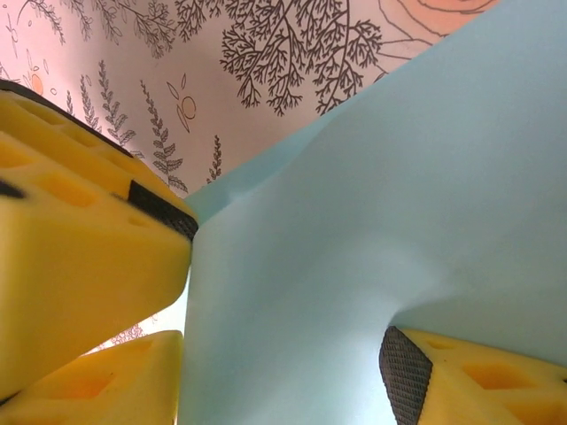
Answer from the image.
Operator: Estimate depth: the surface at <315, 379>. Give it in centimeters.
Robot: 10.8 centimetres
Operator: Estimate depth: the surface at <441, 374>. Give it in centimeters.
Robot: 6.7 centimetres
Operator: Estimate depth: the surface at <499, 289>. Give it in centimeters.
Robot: 7.2 centimetres
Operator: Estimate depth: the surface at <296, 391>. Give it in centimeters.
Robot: 11.4 centimetres
